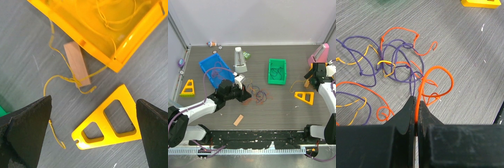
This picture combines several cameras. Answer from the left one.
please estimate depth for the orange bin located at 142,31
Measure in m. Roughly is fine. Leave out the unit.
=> 0.21
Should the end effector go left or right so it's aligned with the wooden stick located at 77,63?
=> left
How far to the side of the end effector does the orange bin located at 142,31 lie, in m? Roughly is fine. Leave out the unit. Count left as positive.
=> -0.07
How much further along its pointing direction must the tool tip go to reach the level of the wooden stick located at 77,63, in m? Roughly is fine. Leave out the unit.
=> 0.11
